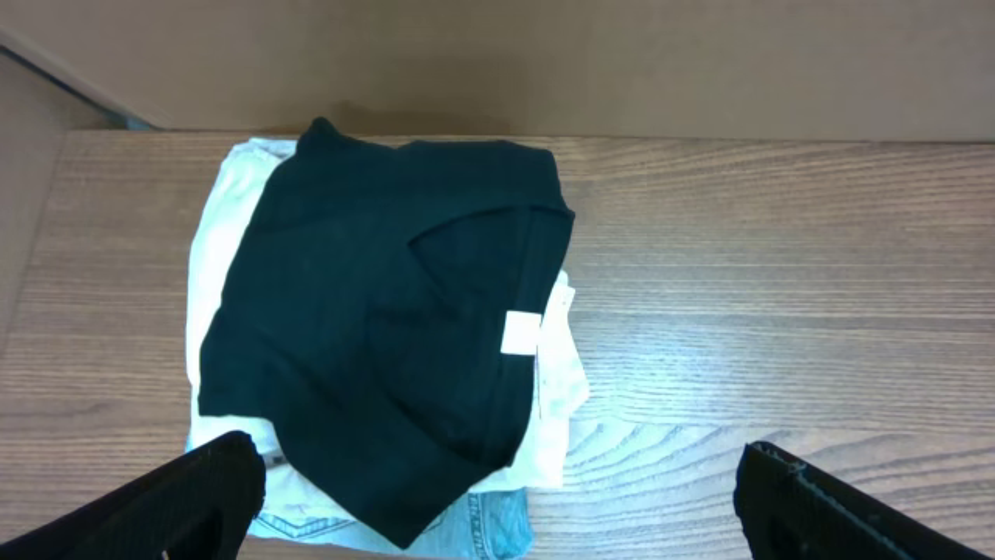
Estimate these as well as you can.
1. how far sideways is the black garment at (406,240) from the tool tip
Reply in plain English.
5.9 cm left or so.
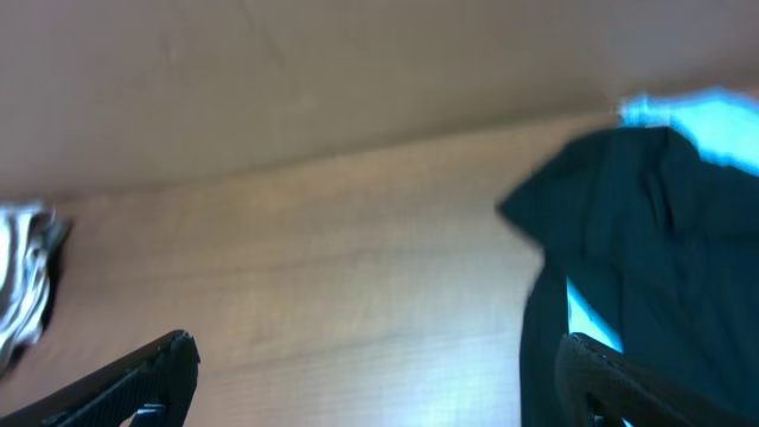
2. how far sideways is the black garment at (638,214) from the tool tip
Reply in plain English.
25.4 cm right or so.
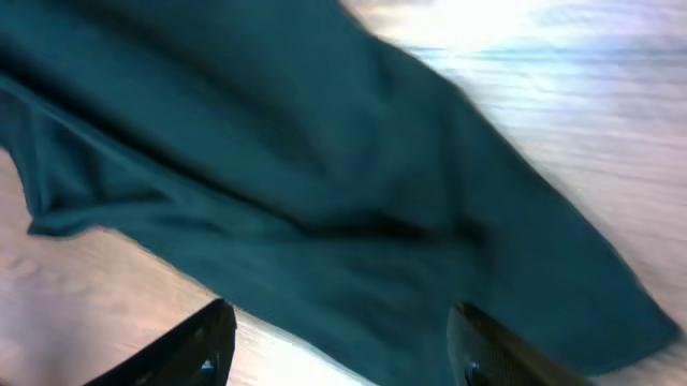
3. how far sideways is the fabric at (225,129) from the tool tip
Reply in plain English.
7.7 cm left or so.
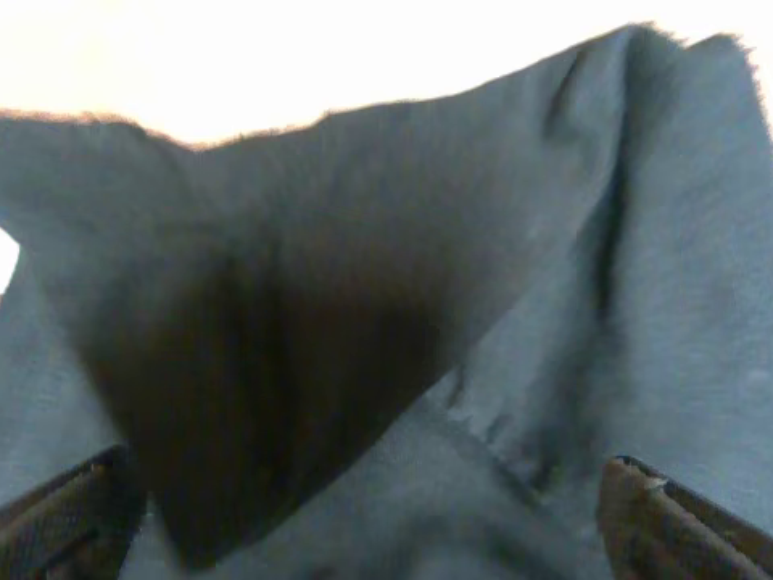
4. how far sideways is the black fabric at (533,242) from the tool tip
Reply in plain English.
4.5 cm right or so.
